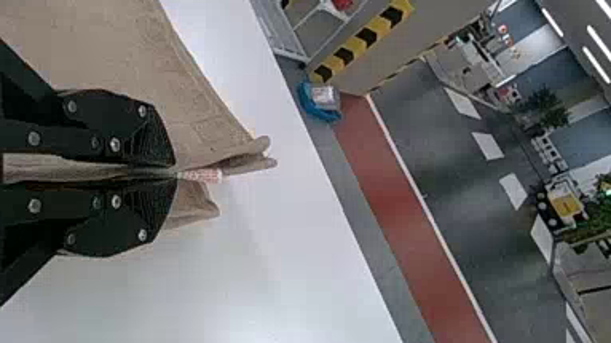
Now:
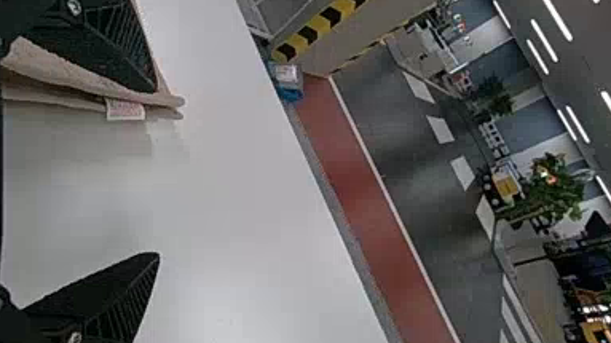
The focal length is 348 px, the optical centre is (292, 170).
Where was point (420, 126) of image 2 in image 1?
[465, 143]
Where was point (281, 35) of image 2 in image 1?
[317, 58]
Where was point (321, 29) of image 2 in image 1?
[357, 50]
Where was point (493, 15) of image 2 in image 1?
[543, 23]
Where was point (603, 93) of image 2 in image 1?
out of view
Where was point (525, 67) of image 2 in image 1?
[582, 77]
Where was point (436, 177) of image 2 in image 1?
[484, 197]
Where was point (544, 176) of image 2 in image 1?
[610, 194]
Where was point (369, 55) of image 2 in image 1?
[408, 72]
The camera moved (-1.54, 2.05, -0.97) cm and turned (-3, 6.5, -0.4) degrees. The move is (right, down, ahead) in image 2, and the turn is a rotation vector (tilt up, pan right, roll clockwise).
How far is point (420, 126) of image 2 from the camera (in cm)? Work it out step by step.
Same point in image 1: (465, 143)
Lens distortion: small
Corrected for the turn = (465, 143) rotated by (3, -6.5, 0.4) degrees = (419, 127)
Disparity in x = 419 - 420 = -1 px, too small to triangulate
Depth ~ 556.3 cm
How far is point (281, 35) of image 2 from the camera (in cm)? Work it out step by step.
Same point in image 1: (317, 58)
Lens distortion: small
Corrected for the turn = (317, 58) rotated by (3, -6.5, 0.4) degrees = (278, 38)
Disparity in x = 278 - 281 = -3 px, too small to triangulate
Depth ~ 234.3 cm
